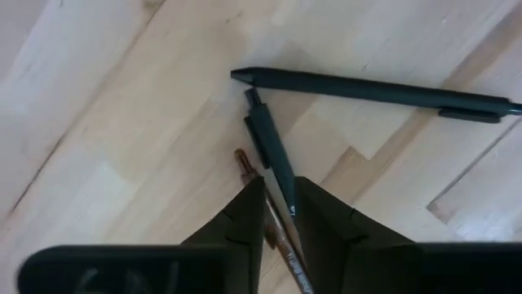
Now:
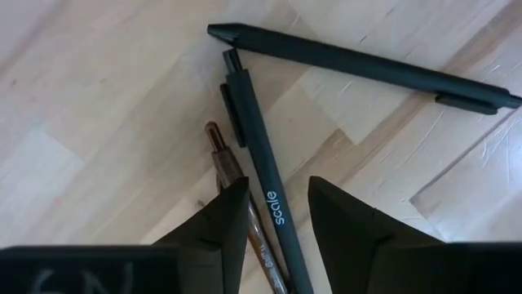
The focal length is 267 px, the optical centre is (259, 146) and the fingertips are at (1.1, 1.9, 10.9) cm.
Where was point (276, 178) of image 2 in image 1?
[294, 193]
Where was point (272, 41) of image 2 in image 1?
[283, 78]
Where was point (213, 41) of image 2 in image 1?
[236, 82]
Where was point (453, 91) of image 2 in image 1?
[454, 105]
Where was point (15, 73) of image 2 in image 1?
[85, 123]
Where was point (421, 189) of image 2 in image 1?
[437, 196]
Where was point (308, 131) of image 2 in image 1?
[323, 151]
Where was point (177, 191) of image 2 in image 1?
[214, 208]
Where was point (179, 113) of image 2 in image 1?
[211, 143]
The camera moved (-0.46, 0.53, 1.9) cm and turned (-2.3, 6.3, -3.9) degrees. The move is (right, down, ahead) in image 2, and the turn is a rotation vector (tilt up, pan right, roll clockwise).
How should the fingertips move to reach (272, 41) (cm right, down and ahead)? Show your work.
In image 1: (283, 78)
Lens distortion: small
With the camera's turn undone = (283, 78) rotated by (2.3, -6.3, 3.9) degrees = (259, 68)
Shift in y = 68 - 41 = 27 px
Pixels from centre = 68 - 146 = -78 px
Depth = (focal length × move down - pixels from centre × move ahead) / shift = (267 × 0.53 - (-78) × 1.9) / 27 = (141.51 - (-148.2)) / 27 = 289.71 / 27 = 10.7 cm
Right of the camera = (x - centre x) × depth / focal length = (272 - 259) × 10.7 / 267 = 0.5 cm
Down from the camera = (y - centre y) × depth / focal length = (41 - 146) × 10.7 / 267 = -4.2 cm
From the fingertips = (right, down, depth) - fingertips = (0.5, -4.2, 10.7) - (1.1, 1.9, 10.9) = (-0.6, -6.1, -0.2) cm
If I closed now, would that point be between the fingertips? no
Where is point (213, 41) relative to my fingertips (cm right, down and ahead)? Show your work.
In image 1: (236, 82)
Lens distortion: small
With the camera's turn undone = (236, 82) rotated by (2.3, -6.3, 3.9) degrees = (211, 67)
Shift in y = 67 - 41 = 26 px
Pixels from centre = 67 - 146 = -79 px
Depth = (focal length × move down - pixels from centre × move ahead) / shift = (267 × 0.53 - (-79) × 1.9) / 26 = (141.51 - (-150.1)) / 26 = 291.61 / 26 = 11.2 cm
Right of the camera = (x - centre x) × depth / focal length = (213 - 259) × 11.2 / 267 = -1.9 cm
Down from the camera = (y - centre y) × depth / focal length = (41 - 146) × 11.2 / 267 = -4.4 cm
From the fingertips = (right, down, depth) - fingertips = (-1.9, -4.4, 11.2) - (1.1, 1.9, 10.9) = (-3.0, -6.3, 0.3) cm
If I closed now, would that point be between the fingertips? no
